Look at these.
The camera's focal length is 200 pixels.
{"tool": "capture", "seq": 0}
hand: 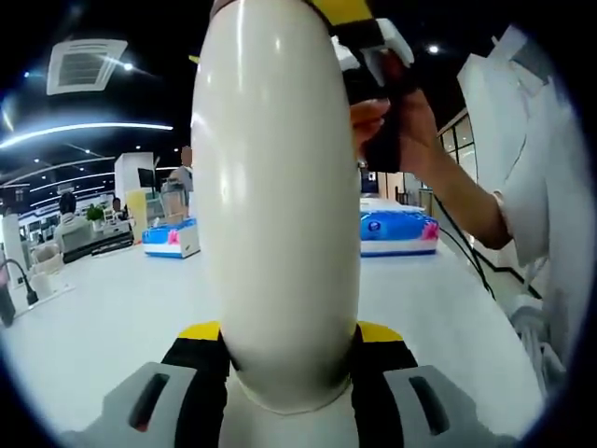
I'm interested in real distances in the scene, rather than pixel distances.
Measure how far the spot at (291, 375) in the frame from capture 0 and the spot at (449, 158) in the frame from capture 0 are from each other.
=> About 228 mm
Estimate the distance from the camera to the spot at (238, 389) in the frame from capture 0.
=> About 87 mm
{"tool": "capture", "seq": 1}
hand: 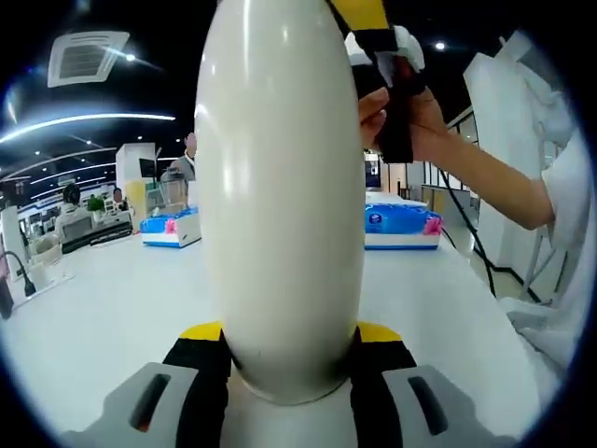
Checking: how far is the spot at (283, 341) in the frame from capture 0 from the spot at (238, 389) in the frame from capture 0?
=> About 71 mm
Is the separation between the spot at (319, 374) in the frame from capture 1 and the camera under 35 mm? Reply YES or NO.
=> NO
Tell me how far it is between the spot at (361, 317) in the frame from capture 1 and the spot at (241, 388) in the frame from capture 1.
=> About 105 mm
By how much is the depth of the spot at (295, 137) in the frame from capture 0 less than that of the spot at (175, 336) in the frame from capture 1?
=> 65 mm
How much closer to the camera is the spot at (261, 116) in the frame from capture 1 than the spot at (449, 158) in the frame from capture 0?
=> 102 mm
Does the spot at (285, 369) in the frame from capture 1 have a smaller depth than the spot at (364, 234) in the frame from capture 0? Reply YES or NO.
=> YES
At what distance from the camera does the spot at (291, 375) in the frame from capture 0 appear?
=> About 66 mm
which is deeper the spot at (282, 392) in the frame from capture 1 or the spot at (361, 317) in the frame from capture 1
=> The spot at (361, 317) in the frame from capture 1
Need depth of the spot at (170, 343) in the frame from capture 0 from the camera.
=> About 122 mm
